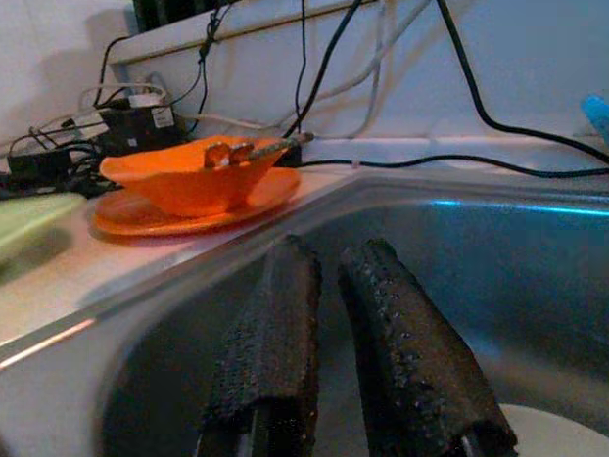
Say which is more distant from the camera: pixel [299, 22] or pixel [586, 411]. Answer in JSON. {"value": "pixel [299, 22]"}
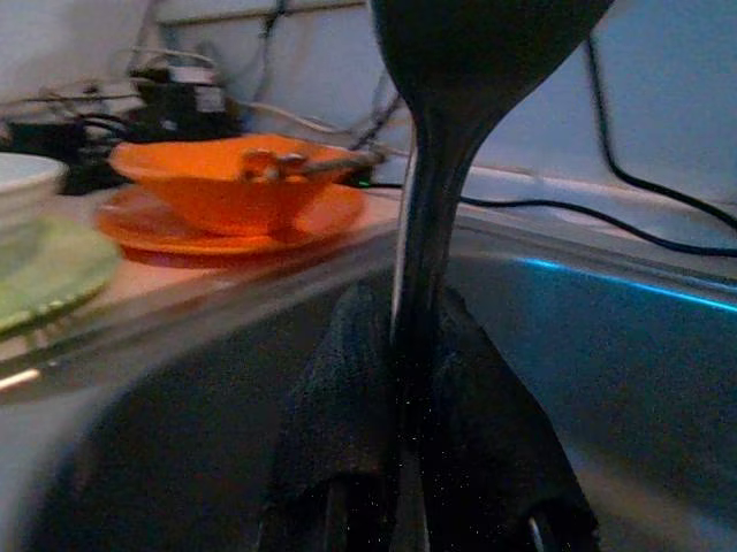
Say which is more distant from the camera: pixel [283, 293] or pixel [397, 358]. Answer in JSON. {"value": "pixel [283, 293]"}
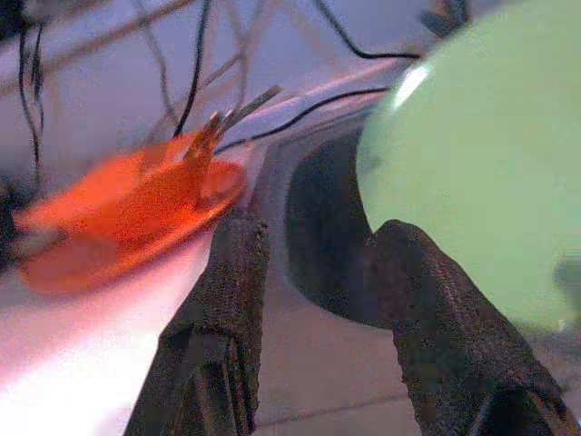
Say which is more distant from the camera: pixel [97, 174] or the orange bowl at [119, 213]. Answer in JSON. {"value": "pixel [97, 174]"}
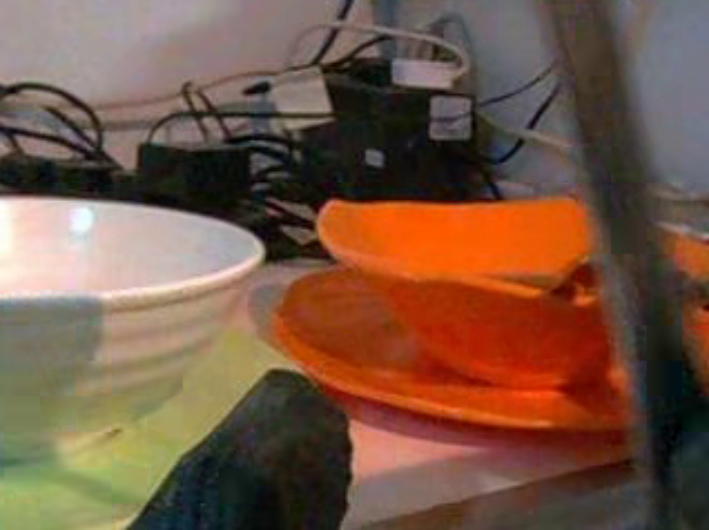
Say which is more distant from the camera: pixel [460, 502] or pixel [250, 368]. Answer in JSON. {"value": "pixel [250, 368]"}
